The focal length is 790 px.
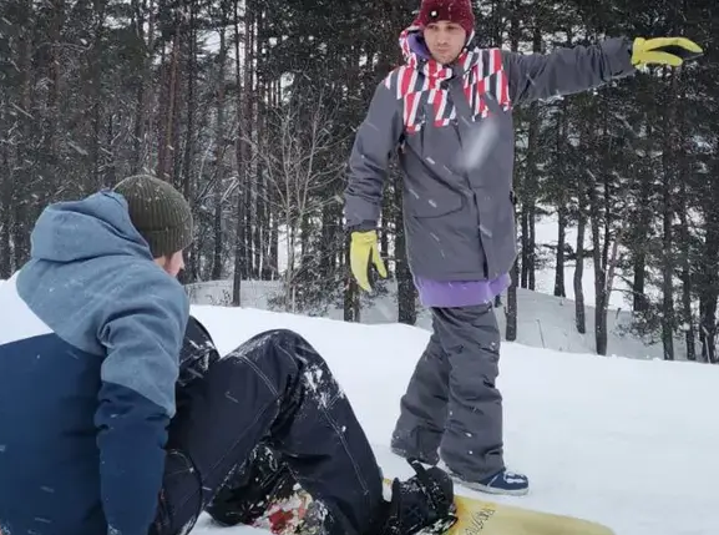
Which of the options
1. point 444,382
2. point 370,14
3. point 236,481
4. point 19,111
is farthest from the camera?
point 19,111

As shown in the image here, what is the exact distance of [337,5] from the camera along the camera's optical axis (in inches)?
742

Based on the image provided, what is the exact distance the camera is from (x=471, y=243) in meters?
3.28

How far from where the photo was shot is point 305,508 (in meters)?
2.28

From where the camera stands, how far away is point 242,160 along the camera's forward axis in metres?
24.3

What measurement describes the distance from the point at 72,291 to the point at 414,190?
1963 millimetres

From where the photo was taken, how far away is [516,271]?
25.1 metres

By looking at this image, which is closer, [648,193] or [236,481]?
[236,481]

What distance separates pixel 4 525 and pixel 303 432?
0.71m

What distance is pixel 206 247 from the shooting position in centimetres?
3043

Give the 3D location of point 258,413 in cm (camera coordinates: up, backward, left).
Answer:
(-35, -194, 24)

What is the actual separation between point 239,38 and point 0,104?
7632 millimetres

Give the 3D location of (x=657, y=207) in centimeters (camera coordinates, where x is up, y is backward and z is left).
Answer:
(165, -2148, -803)

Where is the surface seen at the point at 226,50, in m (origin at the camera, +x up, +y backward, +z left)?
(7.19, -25.46, 4.43)

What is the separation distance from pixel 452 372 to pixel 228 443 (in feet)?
4.99

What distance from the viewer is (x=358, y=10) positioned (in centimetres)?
1809

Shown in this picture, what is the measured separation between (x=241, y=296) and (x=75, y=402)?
73.8 feet

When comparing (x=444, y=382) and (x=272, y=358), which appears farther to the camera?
(x=444, y=382)

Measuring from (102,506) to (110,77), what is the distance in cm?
2354

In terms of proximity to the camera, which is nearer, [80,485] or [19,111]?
[80,485]

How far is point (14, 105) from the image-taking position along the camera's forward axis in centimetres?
2151

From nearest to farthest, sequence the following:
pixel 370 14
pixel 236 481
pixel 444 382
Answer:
pixel 236 481, pixel 444 382, pixel 370 14

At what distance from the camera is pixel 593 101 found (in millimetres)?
20242
